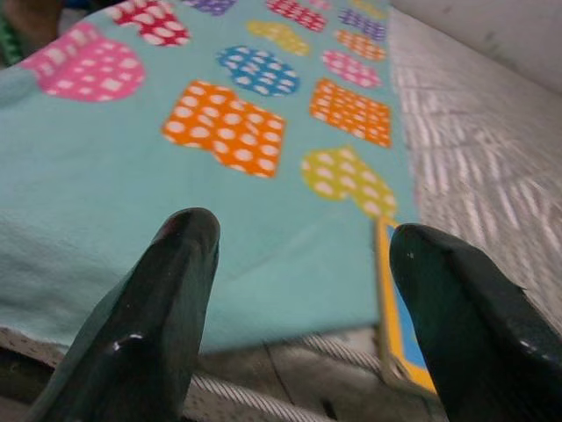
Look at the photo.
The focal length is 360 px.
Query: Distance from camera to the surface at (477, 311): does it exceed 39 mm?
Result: yes
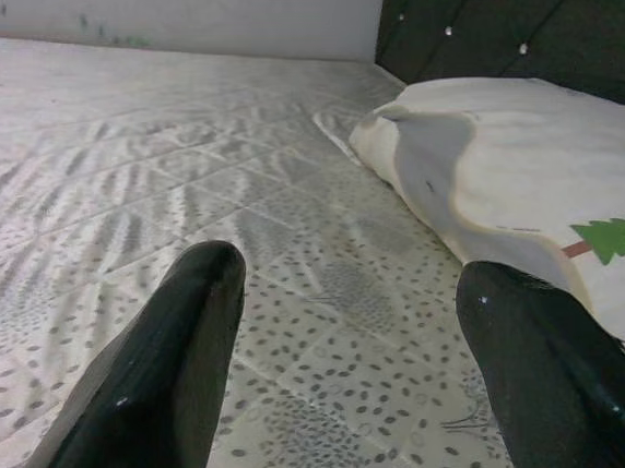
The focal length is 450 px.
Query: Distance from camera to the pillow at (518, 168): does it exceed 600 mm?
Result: no
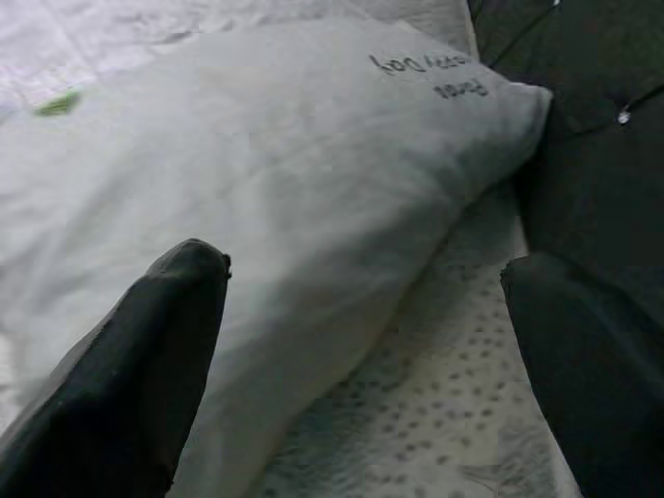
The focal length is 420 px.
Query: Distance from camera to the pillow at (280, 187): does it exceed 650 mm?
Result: no
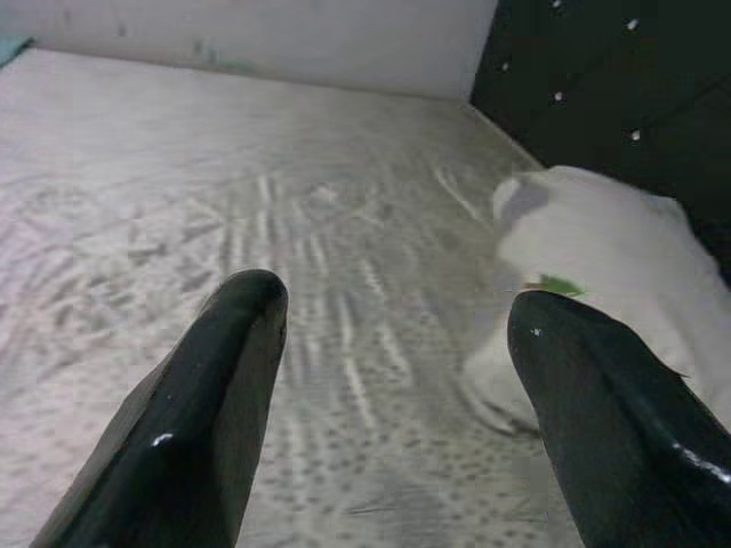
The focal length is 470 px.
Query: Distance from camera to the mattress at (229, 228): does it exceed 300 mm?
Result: yes
